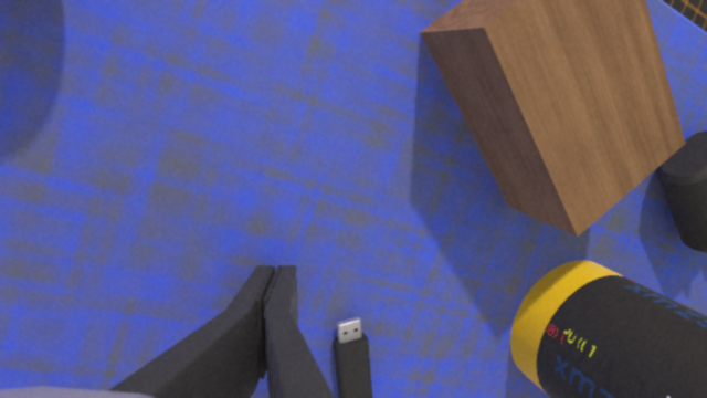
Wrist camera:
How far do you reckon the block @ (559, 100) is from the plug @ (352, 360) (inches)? 4.0 in
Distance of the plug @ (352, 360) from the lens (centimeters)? 15.9 cm
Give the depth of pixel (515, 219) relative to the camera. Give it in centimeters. 17.7 cm
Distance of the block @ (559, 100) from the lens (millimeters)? 129 mm
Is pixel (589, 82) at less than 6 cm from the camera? no
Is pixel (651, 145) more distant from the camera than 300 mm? no
